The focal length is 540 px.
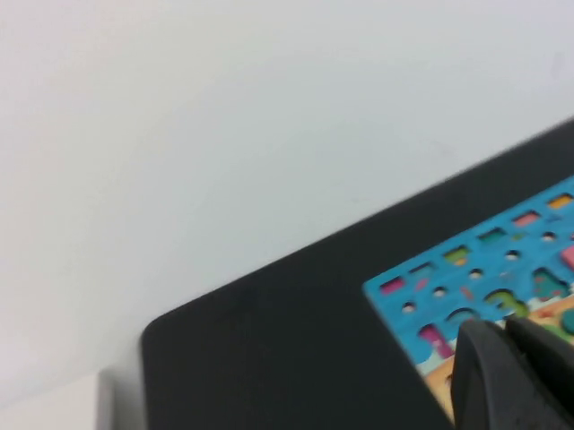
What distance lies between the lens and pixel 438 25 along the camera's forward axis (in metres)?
0.549

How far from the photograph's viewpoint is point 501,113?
0.616 metres

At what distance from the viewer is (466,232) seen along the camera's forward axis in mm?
569

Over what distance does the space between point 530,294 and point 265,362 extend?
0.251m

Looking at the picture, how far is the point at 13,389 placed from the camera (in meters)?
0.638

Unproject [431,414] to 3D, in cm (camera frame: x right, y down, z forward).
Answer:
(11.3, 15.5, 43.7)

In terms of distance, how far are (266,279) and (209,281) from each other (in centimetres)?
6.9

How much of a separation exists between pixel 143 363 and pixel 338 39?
39.3 cm

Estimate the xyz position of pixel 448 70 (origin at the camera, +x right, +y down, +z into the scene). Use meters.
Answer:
(0.167, -0.157, 0.575)

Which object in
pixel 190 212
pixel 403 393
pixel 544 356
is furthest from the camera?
pixel 190 212

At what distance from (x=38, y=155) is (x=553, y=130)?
0.563 meters

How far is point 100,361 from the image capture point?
2.128 feet

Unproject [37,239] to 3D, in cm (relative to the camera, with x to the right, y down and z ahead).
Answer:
(-25.4, 2.0, 55.4)

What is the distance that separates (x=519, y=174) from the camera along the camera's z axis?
0.608m

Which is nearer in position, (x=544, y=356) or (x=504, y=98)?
(x=544, y=356)

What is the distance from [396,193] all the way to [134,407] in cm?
42.4

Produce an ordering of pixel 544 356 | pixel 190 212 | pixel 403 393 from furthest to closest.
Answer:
1. pixel 190 212
2. pixel 403 393
3. pixel 544 356

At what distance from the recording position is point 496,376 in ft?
0.290

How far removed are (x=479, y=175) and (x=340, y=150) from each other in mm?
169

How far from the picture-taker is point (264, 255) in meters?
0.638

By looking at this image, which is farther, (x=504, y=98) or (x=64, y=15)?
(x=504, y=98)

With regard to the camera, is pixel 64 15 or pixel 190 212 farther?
pixel 190 212

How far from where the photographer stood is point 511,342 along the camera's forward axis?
0.100m
